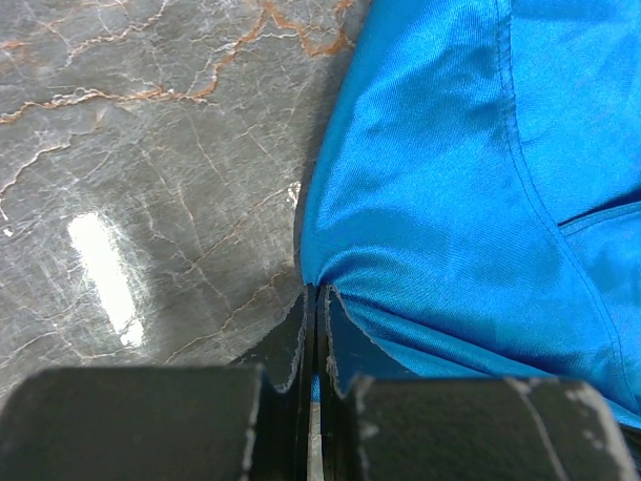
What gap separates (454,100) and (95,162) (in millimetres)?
128

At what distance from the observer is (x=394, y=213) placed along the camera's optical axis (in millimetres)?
158

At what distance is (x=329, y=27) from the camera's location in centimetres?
14.3

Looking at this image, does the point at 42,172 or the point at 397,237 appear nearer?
the point at 42,172

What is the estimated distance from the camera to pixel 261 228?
0.145 meters

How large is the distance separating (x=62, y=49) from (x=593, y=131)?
21.1 cm

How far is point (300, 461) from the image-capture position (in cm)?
6.4

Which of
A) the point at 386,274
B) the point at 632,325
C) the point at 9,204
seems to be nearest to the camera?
the point at 9,204

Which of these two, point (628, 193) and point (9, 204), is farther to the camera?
point (628, 193)

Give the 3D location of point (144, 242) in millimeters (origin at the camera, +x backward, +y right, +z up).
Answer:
(-133, -57, -1)

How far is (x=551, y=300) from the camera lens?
189 millimetres

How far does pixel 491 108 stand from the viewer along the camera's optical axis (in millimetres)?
163

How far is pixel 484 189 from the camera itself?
17.0cm

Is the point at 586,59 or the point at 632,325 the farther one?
the point at 632,325

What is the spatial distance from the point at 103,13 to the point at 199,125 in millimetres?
41

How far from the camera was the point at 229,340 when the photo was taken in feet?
0.483

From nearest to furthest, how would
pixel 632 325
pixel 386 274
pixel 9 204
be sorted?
pixel 9 204, pixel 386 274, pixel 632 325

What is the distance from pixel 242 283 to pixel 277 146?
0.049 m

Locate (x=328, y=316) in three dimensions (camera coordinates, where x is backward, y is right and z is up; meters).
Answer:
(-0.111, 0.002, -0.020)

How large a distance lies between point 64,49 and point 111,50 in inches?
0.49

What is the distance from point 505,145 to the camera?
169 mm

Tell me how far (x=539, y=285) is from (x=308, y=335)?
0.134 m

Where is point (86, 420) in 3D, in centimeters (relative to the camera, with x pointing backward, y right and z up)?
(-3.2, -1.8, -1.4)
